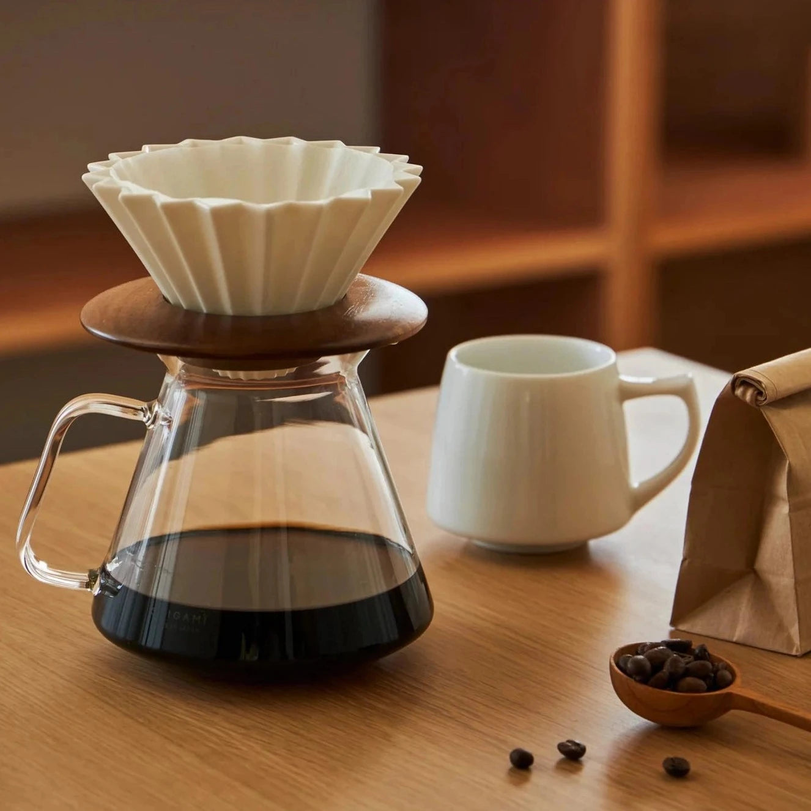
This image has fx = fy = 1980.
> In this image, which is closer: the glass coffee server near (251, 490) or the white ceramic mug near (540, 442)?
glass coffee server
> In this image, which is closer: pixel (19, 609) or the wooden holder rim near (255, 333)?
wooden holder rim near (255, 333)
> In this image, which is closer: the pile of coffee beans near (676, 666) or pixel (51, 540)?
pile of coffee beans near (676, 666)
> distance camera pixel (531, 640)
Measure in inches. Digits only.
29.0
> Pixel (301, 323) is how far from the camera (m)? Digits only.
0.649
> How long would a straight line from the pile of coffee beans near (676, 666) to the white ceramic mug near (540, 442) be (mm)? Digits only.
140
